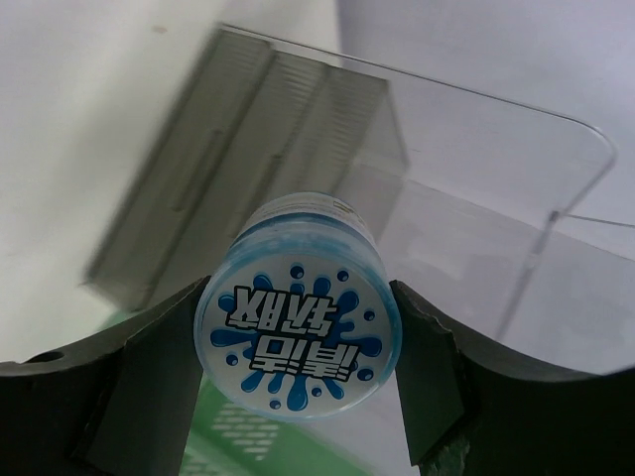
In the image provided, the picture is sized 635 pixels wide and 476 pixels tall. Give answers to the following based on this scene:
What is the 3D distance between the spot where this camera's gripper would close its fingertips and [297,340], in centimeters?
3.8

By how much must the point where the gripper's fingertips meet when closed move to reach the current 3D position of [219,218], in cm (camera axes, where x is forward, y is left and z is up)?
(14.2, 6.7, 3.5)

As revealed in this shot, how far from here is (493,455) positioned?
64mm

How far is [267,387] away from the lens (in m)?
0.12

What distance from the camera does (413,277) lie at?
2.217 ft

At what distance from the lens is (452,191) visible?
0.72 metres

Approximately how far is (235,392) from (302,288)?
4.1 centimetres

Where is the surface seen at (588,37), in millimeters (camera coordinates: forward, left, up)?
(393, -277, 211)

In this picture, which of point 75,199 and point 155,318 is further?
point 75,199

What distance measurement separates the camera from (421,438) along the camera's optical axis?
97 millimetres

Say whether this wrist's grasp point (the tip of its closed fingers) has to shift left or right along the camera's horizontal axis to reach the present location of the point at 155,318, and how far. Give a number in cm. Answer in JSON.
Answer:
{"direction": "left", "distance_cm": 3.6}

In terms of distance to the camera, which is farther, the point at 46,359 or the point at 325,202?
the point at 325,202

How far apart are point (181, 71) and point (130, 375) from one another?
30.8 cm

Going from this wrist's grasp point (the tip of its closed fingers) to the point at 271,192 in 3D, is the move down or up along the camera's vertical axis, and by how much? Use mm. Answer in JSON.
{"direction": "up", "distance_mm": 55}

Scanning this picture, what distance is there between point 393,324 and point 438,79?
504 millimetres

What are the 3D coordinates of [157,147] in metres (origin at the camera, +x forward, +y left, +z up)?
(0.326, 0.135, 0.081)

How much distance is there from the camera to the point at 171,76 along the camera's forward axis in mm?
317

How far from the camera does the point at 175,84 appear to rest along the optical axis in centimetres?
32.3

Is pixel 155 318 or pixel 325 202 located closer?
pixel 155 318

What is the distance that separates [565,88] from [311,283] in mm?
488

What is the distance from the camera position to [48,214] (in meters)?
0.27

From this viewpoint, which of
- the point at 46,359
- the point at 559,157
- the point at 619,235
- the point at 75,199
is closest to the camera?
the point at 46,359

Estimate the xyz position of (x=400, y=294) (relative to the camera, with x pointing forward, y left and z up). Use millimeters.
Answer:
(125, -27, -16)

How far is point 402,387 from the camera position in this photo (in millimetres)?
118

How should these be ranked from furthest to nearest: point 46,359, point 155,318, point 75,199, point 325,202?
point 75,199 → point 325,202 → point 155,318 → point 46,359

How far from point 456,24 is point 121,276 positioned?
44.6 cm

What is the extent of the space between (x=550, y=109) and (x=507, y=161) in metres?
0.12
